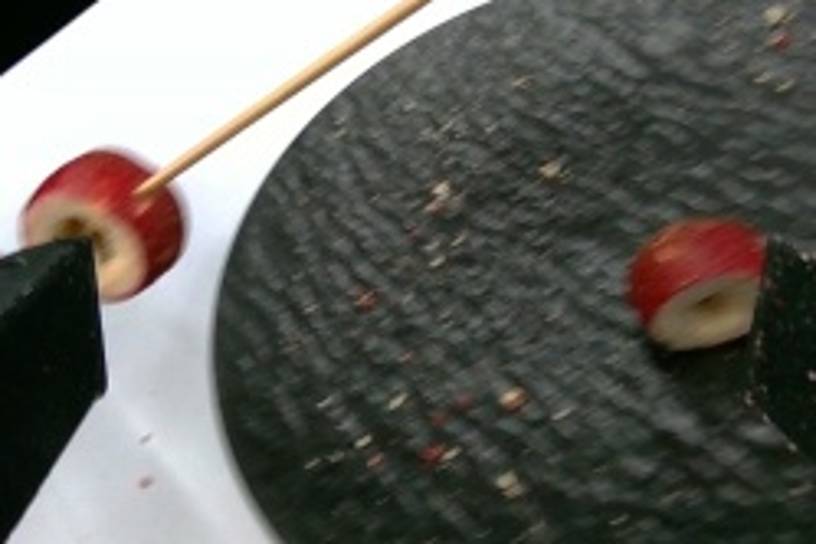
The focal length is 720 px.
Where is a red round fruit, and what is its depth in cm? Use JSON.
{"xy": [696, 263], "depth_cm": 13.6}
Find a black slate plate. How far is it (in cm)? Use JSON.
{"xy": [607, 109], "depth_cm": 20.9}
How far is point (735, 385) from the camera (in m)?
0.145
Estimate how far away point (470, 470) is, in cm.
15.5
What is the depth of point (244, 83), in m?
0.330
